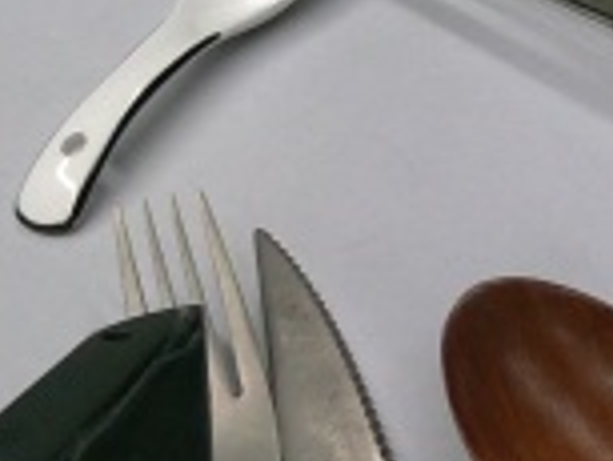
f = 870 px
distance camera the fork at (238, 410) 16 cm.
Please tell me the depth of the wooden spoon at (610, 442) as seen from the camera. 13 cm from the camera.
Out of the surface at (418, 274) and the surface at (186, 78), which one is the farther away? The surface at (186, 78), it's more distant.
Tell me: the white ceramic spoon at (190, 6) or the surface at (486, 394), which is nearer the camera? Pretty sure it's the surface at (486, 394).
